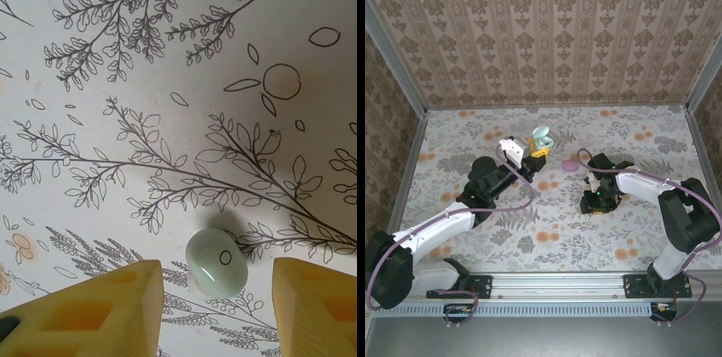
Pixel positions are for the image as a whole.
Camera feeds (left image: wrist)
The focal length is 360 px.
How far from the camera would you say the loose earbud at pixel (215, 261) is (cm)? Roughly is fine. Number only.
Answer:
10
